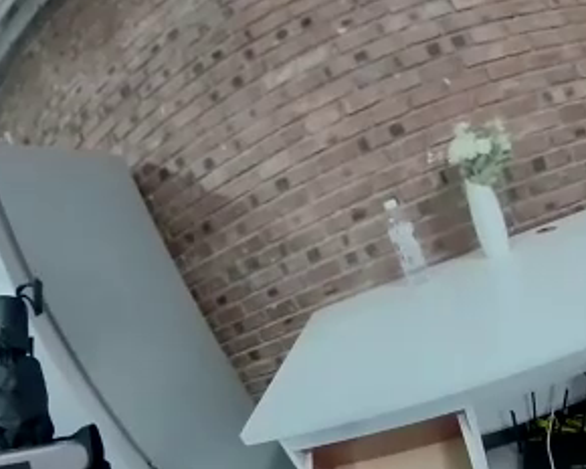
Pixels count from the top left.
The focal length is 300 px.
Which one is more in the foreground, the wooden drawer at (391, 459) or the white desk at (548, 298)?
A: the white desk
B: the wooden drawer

A

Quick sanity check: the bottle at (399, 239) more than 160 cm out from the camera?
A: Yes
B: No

B

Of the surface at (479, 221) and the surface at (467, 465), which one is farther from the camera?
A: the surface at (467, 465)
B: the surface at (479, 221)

B

